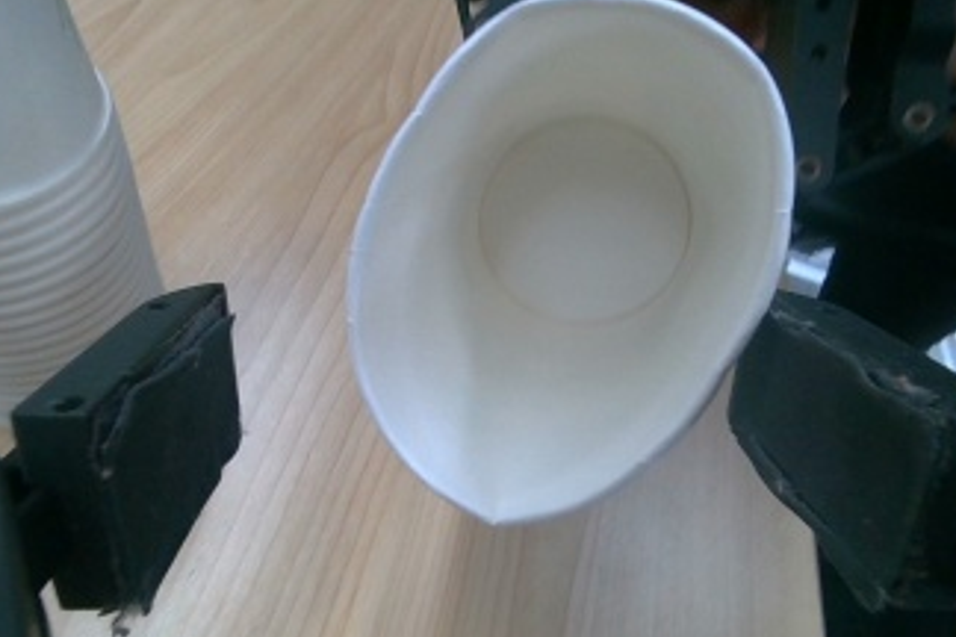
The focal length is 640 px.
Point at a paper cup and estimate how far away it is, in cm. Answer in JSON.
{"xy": [573, 231], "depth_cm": 12.7}
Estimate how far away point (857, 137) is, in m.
0.14
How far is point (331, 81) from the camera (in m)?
0.35
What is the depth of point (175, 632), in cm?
18.2
